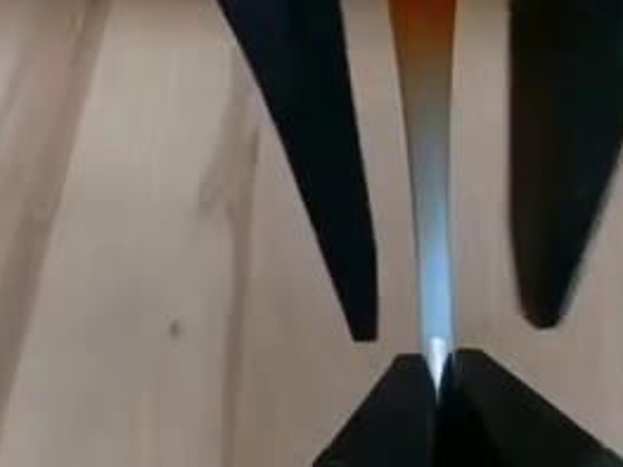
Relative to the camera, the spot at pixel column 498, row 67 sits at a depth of 21.0 cm.
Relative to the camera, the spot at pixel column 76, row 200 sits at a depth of 18.7 cm.
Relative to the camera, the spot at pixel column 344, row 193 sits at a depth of 10.6 cm.
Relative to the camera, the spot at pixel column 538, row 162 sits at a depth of 10.6 cm.
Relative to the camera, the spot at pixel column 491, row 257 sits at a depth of 17.6 cm.
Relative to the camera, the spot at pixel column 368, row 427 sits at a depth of 7.9 cm.
